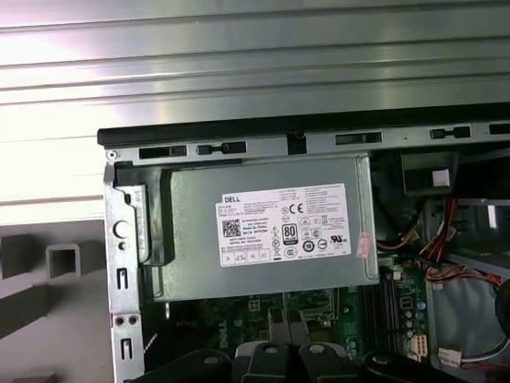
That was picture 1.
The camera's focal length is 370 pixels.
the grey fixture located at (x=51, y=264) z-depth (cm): 32.8
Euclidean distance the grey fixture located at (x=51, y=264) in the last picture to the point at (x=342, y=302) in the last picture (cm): 27.2
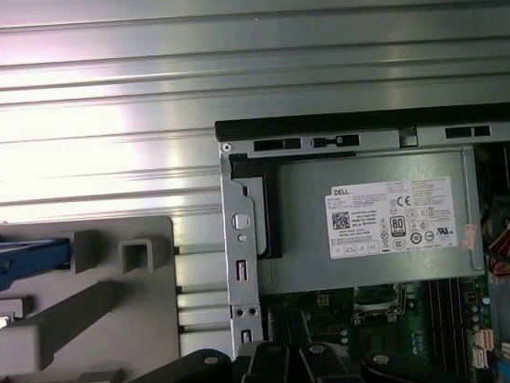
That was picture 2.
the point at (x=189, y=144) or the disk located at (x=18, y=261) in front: disk located at (x=18, y=261)
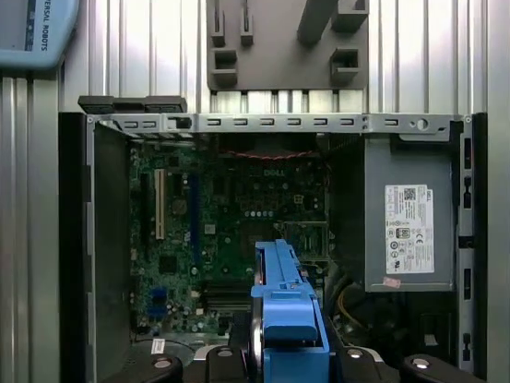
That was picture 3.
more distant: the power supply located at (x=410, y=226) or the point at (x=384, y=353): point at (x=384, y=353)
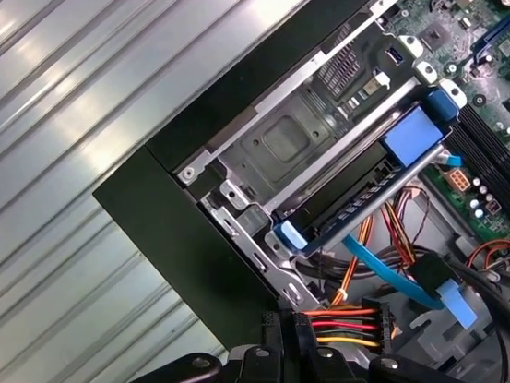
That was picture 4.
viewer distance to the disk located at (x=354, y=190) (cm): 19.4
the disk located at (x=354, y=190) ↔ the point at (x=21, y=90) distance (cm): 33.6
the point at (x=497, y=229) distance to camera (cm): 32.7
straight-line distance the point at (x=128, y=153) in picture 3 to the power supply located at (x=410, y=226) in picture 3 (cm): 33.2
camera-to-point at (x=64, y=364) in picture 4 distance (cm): 35.7
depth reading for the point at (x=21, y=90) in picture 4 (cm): 35.3
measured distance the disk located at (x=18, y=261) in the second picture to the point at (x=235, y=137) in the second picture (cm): 18.2
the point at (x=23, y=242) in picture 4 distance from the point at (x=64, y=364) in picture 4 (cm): 12.6
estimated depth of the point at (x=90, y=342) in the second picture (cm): 36.2
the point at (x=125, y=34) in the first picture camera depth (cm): 37.8
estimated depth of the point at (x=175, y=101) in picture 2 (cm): 37.7
